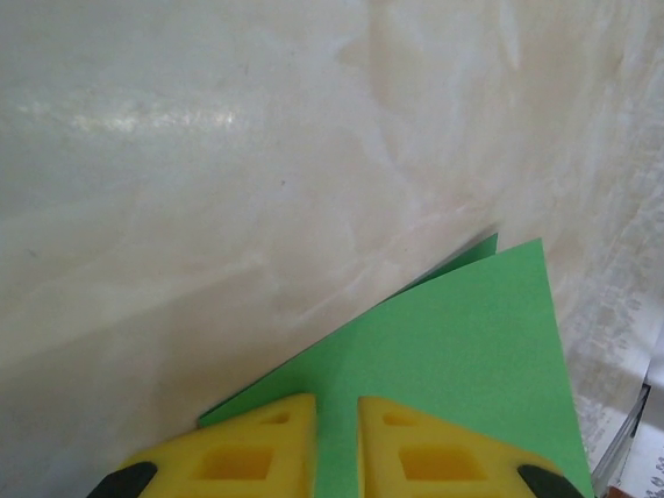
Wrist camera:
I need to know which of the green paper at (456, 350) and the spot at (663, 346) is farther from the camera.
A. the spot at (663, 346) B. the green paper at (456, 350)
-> A. the spot at (663, 346)
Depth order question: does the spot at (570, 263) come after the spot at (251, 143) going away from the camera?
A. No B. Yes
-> B. Yes
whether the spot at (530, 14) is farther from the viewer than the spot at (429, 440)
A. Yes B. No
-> A. Yes
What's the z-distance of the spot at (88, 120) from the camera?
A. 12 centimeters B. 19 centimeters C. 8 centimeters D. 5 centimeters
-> D. 5 centimeters
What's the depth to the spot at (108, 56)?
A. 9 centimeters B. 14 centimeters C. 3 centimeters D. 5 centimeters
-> D. 5 centimeters
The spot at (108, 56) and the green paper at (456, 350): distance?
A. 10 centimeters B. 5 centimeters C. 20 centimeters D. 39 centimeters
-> A. 10 centimeters
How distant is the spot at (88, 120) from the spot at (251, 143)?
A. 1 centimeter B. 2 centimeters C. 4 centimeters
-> B. 2 centimeters
